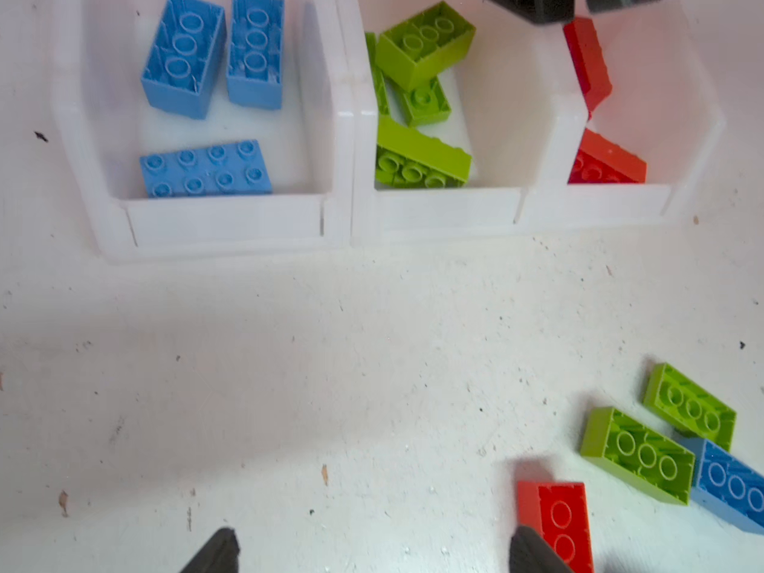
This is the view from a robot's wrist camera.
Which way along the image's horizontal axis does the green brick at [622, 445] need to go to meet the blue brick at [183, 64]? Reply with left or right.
left
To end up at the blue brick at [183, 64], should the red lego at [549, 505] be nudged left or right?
left
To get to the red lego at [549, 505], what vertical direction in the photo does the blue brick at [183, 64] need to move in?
down
